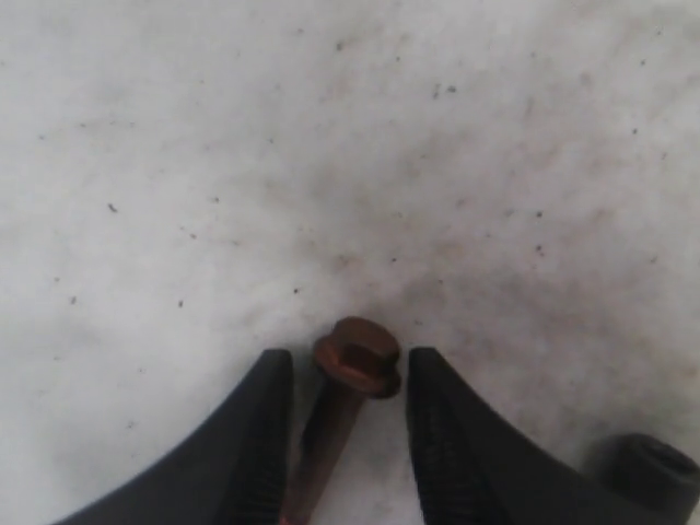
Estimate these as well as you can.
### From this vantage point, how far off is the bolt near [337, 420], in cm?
11.9 centimeters

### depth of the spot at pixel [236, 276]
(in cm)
11.9 centimeters

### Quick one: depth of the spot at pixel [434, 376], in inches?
3.9 inches

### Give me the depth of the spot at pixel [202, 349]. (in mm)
122 millimeters

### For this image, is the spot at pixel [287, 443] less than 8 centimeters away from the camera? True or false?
false

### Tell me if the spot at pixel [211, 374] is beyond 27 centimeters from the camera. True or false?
false

